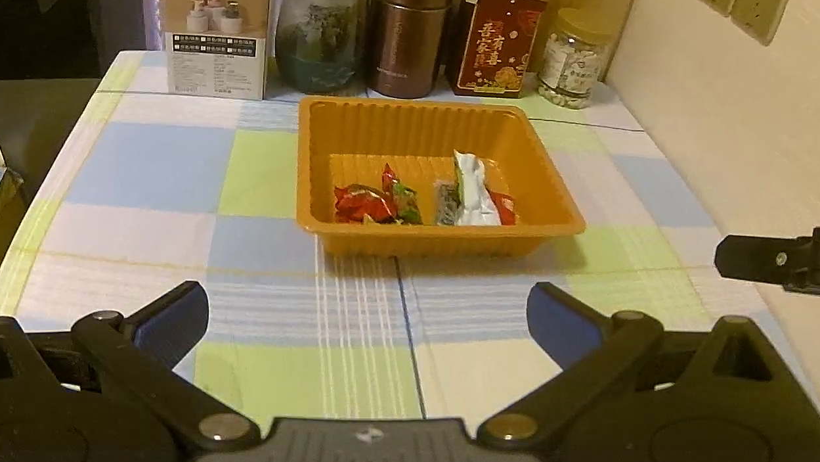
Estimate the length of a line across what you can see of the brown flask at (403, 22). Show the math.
True size ≈ 10.2 cm
Endpoints: (369, 17), (443, 30)
Size in the image = √((443 − 369)² + (30 − 17)²) = 75 px
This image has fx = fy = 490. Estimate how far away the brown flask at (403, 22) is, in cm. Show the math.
Distance = focal length × true size / size in the image = 490 × 10.2 / 75 = 66.6 cm
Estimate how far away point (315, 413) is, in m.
0.329
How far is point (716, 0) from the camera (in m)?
0.540
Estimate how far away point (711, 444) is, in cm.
4.6
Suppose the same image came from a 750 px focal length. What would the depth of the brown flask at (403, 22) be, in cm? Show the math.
Distance = focal length × true size / size in the image = 750 × 10.2 / 75 = 102.0 cm
